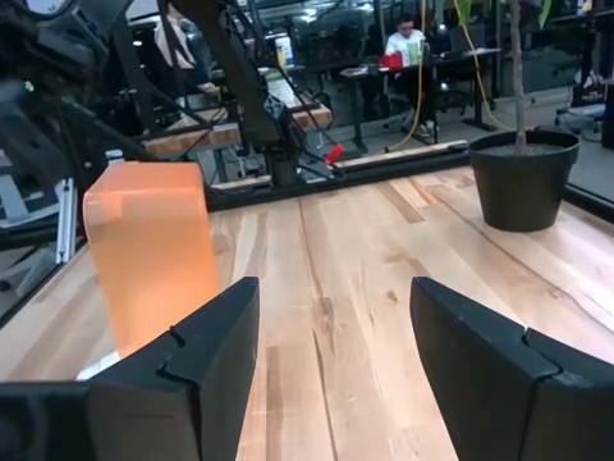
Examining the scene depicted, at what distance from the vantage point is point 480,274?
0.436 metres

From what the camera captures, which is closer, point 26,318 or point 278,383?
point 278,383

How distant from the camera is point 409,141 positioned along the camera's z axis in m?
3.492

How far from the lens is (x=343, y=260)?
1.680ft

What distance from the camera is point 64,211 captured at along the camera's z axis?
0.688 meters

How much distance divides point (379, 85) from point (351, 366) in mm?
3561

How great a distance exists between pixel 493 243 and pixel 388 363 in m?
0.231

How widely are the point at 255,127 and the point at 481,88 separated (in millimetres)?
3434

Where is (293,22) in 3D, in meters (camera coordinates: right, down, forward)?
(-0.111, -1.716, 3.426)

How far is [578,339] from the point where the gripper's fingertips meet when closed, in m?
0.308

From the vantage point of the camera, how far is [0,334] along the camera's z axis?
47.4cm

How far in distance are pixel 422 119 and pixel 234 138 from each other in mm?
2415

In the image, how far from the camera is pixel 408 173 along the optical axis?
0.768m

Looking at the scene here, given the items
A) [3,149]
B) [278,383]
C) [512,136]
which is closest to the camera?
[3,149]

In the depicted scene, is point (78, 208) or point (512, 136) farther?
point (78, 208)

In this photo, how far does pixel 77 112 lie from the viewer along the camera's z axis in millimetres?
675

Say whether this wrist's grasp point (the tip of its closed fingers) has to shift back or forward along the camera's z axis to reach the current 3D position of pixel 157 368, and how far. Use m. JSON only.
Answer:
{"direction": "back", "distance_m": 0.047}

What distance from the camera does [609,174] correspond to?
2684mm

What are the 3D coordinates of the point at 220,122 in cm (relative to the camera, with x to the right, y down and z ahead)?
(-36.2, -45.2, 174.0)

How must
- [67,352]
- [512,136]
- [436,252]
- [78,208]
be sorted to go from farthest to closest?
[78,208]
[512,136]
[436,252]
[67,352]

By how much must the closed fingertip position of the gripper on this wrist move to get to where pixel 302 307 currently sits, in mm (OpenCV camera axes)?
(-14, 61, 322)

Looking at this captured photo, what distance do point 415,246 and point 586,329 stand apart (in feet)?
0.693

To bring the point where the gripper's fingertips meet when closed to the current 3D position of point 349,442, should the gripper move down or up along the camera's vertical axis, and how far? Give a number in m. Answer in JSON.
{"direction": "down", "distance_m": 0.123}

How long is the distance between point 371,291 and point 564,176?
0.260m

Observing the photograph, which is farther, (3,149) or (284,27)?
(284,27)

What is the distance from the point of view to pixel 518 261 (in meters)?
0.445

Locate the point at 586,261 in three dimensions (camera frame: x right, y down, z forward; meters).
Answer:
(0.285, 0.032, 0.424)
